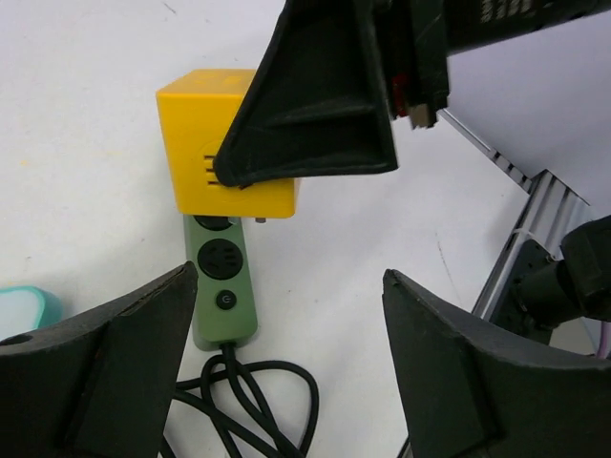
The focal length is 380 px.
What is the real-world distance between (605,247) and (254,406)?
338mm

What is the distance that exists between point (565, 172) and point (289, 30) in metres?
0.65

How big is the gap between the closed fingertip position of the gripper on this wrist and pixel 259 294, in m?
0.19

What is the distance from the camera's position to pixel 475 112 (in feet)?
2.08

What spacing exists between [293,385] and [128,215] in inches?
8.01

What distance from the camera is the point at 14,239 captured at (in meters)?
0.28

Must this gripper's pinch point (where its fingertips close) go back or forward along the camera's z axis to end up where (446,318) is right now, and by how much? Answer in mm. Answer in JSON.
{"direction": "back", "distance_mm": 56}

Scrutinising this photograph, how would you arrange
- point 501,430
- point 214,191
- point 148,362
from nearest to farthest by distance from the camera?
1. point 501,430
2. point 148,362
3. point 214,191

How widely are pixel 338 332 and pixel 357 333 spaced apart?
0.02 metres

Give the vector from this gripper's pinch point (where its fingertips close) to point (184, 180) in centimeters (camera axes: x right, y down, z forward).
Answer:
(-4.9, -4.1, 2.3)

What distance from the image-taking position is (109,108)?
1.221ft

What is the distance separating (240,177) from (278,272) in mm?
201

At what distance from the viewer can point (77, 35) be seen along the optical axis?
402 mm

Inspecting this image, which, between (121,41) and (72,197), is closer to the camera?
(72,197)

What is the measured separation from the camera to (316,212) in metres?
0.41

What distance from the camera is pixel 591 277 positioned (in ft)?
1.12

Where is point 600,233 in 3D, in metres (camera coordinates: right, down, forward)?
(0.275, 0.002, 0.344)

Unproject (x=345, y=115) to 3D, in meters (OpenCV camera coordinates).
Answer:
(0.014, -0.041, 0.132)

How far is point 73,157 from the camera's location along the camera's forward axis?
333 mm

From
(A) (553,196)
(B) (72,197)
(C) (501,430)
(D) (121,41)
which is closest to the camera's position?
(C) (501,430)

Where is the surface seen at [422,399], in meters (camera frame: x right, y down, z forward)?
(0.032, 0.045, 0.099)

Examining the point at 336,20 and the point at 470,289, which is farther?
the point at 470,289

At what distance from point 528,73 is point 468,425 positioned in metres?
0.64

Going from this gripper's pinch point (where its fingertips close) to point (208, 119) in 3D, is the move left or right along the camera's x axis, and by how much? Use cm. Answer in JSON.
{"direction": "left", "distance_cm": 3.4}

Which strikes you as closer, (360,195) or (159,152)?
(159,152)

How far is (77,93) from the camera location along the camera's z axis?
0.37 metres

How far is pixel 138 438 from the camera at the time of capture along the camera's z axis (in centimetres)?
9.9
